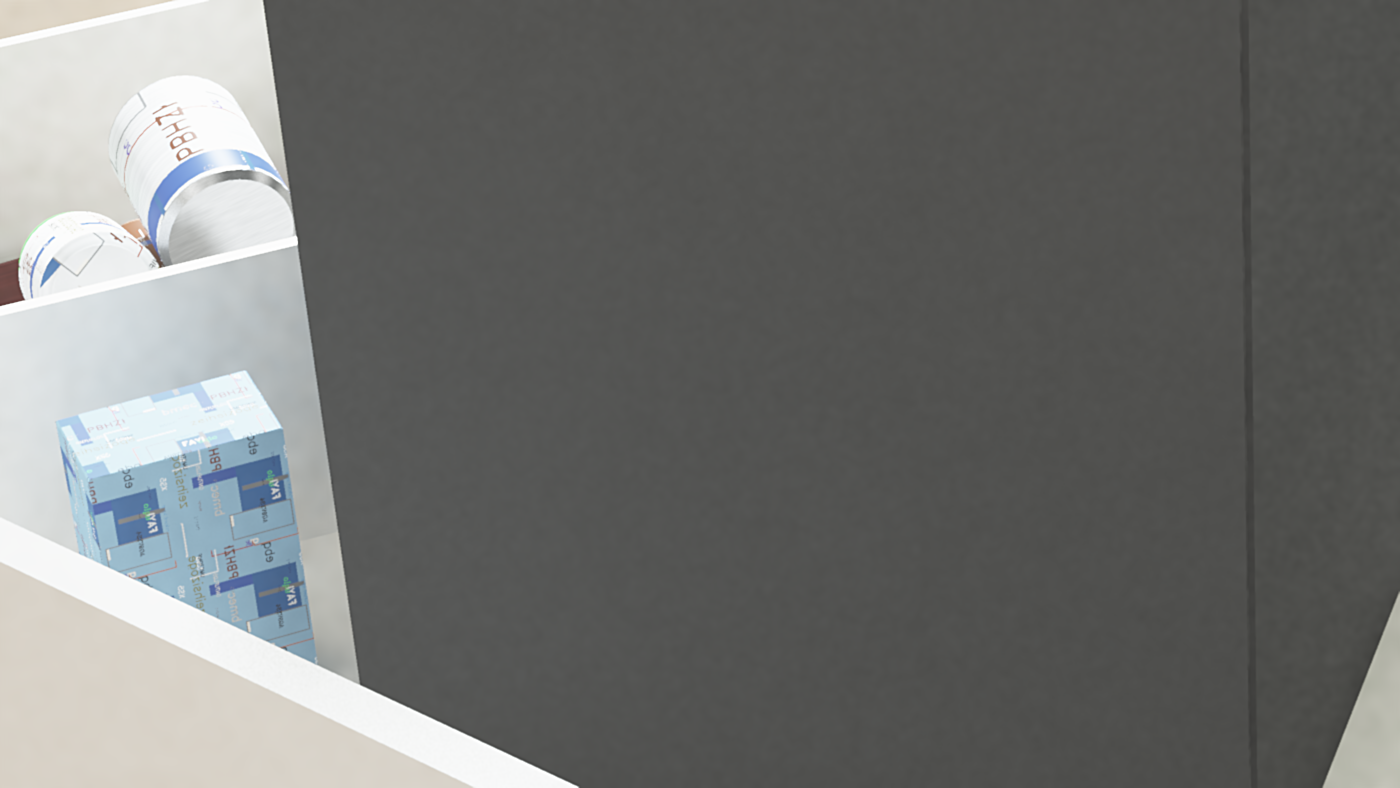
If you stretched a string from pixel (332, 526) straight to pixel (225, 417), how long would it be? ~0.21 m
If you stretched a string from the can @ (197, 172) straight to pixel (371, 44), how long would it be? ~0.42 m
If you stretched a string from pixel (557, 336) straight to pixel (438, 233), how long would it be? ~0.07 m
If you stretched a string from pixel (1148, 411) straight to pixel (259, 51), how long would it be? ~0.81 m
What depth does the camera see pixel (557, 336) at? ~1.84 m
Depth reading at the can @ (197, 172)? ~2.20 m
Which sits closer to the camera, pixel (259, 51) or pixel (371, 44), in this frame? pixel (371, 44)
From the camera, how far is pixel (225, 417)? ~2.03 m
